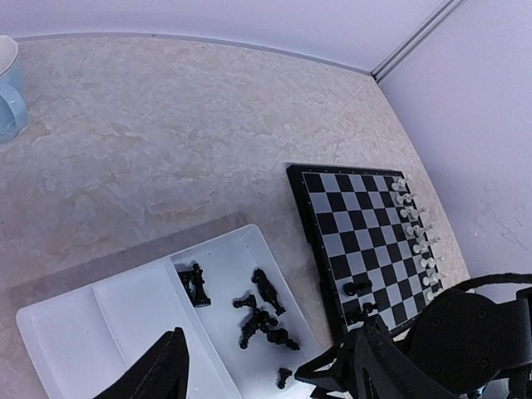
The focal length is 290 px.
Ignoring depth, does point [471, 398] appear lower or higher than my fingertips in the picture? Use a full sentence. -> Point [471, 398] is lower in the picture.
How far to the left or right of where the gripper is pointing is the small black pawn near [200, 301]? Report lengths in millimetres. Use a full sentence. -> The lateral shift required before the jaws line up with the small black pawn near [200, 301] is 68 millimetres to the left.
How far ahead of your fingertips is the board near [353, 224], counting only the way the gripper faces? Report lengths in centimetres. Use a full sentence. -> In the gripper's forward direction, the gap from the tips to the board near [353, 224] measures 30.3 centimetres.
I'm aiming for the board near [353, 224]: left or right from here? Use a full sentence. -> Aligning the TCP with the board near [353, 224] requires a shift to the right.
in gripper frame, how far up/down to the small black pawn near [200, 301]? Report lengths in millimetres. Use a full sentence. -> In the gripper frame, the vertical correction needed to align with the small black pawn near [200, 301] is 129 millimetres down.
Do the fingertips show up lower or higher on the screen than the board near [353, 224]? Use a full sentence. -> In the photo, the fingertips appear lower than the board near [353, 224].
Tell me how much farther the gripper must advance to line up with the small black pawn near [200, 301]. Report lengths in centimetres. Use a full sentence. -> The approach-axis offset between the TCP and the small black pawn near [200, 301] is 14.6 centimetres.
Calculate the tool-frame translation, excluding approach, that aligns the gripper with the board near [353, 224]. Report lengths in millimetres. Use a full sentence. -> Aligning the claw with the board near [353, 224] in the end effector's frame takes 130 millimetres to the right and 132 millimetres down.
